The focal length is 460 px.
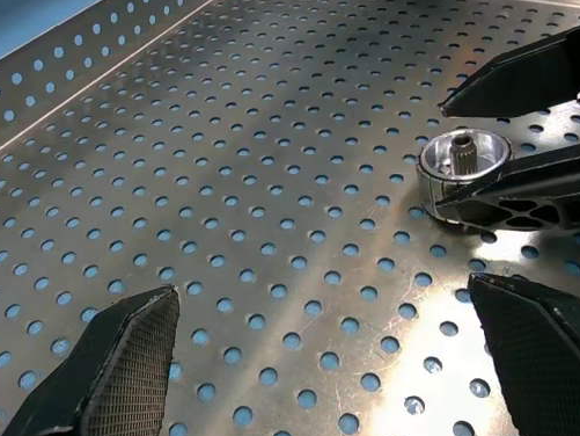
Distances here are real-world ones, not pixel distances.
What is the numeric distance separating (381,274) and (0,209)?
0.635ft

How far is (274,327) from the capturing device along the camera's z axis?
0.544 ft

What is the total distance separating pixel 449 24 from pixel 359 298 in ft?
0.702

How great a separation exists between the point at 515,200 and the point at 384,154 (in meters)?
0.083

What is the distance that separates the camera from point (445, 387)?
0.476 feet

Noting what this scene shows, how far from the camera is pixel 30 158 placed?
25.6cm

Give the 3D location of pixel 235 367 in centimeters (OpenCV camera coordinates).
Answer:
(-1.9, 5.3, 15.7)

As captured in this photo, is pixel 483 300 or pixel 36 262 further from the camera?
pixel 36 262

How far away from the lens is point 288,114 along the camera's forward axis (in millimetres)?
252

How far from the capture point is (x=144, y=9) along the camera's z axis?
0.317 metres

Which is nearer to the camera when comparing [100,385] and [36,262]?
[100,385]

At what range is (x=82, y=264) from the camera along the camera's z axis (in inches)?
7.78

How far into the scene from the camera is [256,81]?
27.9 cm

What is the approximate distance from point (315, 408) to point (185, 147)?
0.155 metres

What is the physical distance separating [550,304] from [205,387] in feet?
0.379

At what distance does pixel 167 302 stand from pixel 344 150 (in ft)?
0.494

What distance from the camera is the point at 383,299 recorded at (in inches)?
6.65

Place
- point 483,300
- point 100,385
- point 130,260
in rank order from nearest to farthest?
point 100,385, point 483,300, point 130,260

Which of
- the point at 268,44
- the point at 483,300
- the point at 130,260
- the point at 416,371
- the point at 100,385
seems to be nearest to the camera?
the point at 100,385

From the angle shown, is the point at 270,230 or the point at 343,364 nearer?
the point at 343,364

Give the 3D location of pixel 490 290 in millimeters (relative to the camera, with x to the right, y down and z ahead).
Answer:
(43, 16, 97)

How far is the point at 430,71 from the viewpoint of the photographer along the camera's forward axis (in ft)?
0.871

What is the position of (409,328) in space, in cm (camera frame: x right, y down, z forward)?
(4.2, 3.9, 16.0)
